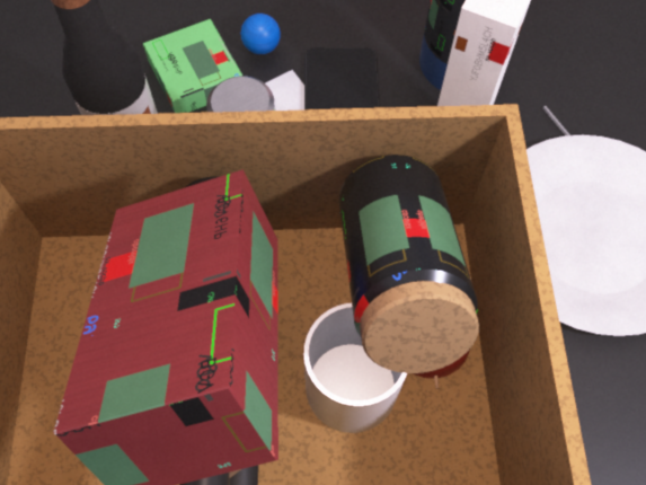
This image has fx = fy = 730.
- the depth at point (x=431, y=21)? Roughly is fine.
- ~0.69m
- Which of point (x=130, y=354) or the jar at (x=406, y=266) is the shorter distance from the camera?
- point (x=130, y=354)
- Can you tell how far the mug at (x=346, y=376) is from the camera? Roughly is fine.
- ~0.60m
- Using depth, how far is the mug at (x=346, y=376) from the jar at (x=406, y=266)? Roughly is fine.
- ~0.18m
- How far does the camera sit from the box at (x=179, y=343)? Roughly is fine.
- ~0.37m
